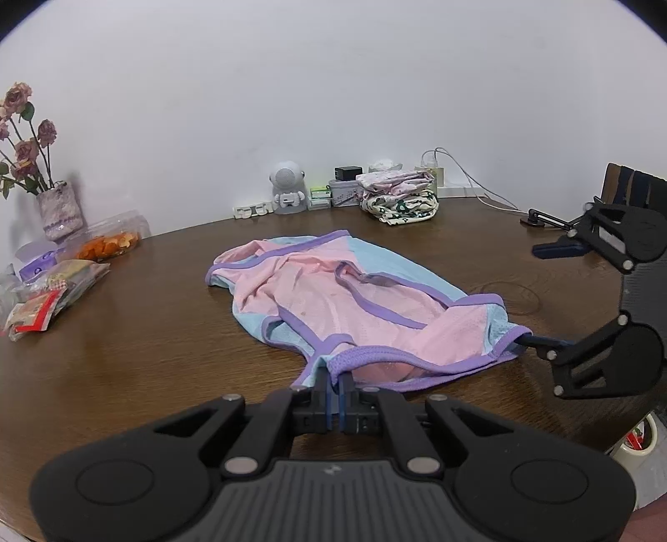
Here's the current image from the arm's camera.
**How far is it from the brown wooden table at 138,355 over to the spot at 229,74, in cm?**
about 72.0 cm

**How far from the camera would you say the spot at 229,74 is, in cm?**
about 60.4 cm

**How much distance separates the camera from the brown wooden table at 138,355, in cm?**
about 28.6 cm

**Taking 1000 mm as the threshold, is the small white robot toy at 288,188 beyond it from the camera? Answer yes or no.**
no

